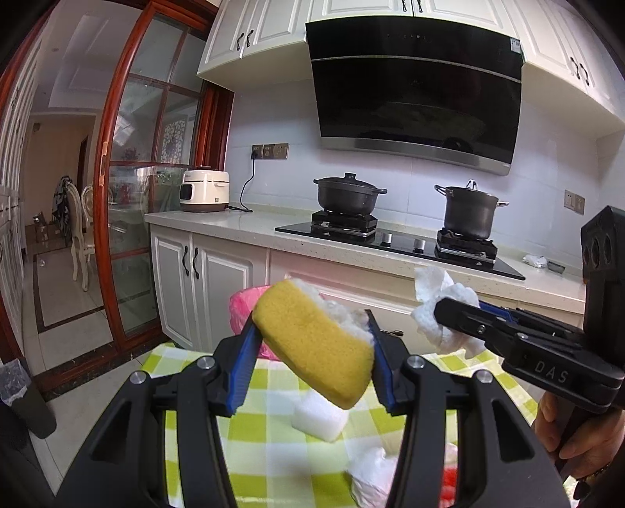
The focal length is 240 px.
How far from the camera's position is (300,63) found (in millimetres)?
930

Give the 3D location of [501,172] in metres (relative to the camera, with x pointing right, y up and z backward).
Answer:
(0.842, 0.373, -0.772)

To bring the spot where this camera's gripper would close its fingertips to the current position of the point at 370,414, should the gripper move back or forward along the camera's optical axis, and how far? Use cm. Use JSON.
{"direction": "forward", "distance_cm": 20.3}

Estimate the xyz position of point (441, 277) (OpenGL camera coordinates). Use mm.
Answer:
(102, -16, -169)

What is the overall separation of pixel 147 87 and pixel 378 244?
1.47 metres

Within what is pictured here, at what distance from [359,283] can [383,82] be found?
810mm

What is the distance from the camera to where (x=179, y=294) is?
1.01 m

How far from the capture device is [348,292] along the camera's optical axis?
664 mm

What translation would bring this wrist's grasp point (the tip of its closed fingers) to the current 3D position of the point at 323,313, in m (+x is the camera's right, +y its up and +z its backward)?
(0.005, 0.012, 0.033)

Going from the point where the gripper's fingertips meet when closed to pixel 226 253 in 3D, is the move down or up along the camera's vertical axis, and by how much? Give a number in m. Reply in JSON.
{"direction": "up", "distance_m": 0.050}

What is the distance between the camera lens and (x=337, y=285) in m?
0.67

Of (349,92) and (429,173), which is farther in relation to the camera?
(429,173)

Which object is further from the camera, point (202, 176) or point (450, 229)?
point (202, 176)

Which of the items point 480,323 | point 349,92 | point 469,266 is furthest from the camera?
point 349,92

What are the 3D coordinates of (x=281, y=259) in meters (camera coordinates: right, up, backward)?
(-0.091, -0.007, -0.723)

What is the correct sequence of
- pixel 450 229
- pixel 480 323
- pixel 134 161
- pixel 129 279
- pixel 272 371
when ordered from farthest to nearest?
pixel 129 279 → pixel 134 161 → pixel 450 229 → pixel 272 371 → pixel 480 323

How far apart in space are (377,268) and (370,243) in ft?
0.40

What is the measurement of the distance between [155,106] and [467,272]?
164.9 cm

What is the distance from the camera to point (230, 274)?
83.3 cm

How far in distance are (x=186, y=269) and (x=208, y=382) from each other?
994 mm

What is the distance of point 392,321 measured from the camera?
0.62m

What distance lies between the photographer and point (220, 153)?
55.77 inches

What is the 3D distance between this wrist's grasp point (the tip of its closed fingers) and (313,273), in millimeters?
560

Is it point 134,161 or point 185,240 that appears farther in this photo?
point 134,161

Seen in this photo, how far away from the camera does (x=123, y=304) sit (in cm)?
106.9

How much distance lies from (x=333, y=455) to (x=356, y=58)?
1.20m

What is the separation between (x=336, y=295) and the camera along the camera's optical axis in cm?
67.6
